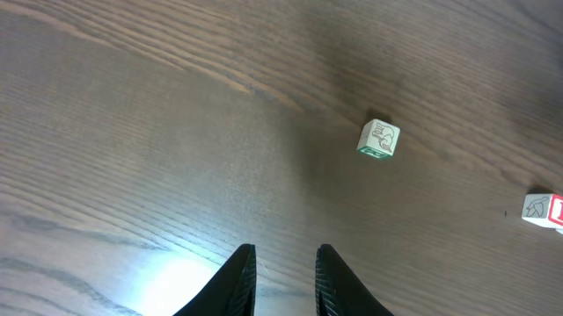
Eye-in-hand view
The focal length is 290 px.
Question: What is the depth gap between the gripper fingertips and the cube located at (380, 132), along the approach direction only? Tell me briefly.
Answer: About 20.1 centimeters.

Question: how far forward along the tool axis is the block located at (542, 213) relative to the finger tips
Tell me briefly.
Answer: Roughly 17.4 centimeters ahead of the tips.

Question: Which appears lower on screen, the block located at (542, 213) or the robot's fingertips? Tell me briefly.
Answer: In the photo, the robot's fingertips appear lower than the block located at (542, 213).

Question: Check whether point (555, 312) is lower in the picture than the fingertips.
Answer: Yep.

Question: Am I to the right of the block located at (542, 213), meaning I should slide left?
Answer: Nope

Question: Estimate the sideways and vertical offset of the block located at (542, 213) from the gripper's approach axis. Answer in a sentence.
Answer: It's 27.5 centimeters to the right and 11.3 centimeters down in the gripper's frame.

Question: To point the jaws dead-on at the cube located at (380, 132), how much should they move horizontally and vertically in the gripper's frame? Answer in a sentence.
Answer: To line the gripper up with the cube located at (380, 132) in its own frame, it should move 9.8 centimeters to the right and 3.2 centimeters down.

